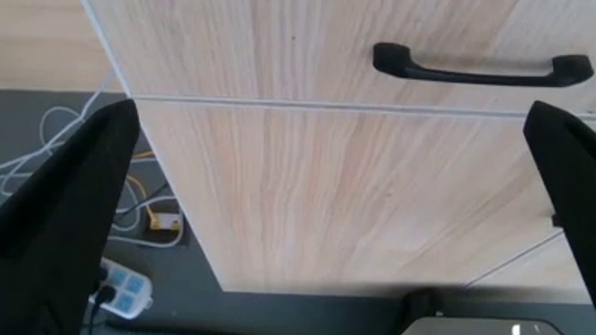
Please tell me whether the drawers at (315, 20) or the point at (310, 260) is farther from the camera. point at (310, 260)
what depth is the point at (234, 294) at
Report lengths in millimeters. 989
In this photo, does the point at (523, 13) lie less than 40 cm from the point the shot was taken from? yes
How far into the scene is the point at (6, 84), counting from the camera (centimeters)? 108.4
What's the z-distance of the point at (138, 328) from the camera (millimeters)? 957
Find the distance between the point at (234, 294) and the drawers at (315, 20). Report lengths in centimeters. 80.0
